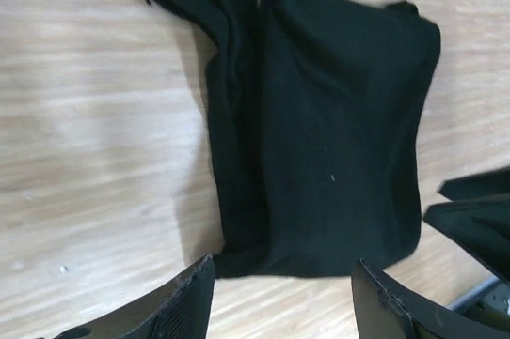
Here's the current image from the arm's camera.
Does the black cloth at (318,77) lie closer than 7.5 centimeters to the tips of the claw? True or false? False
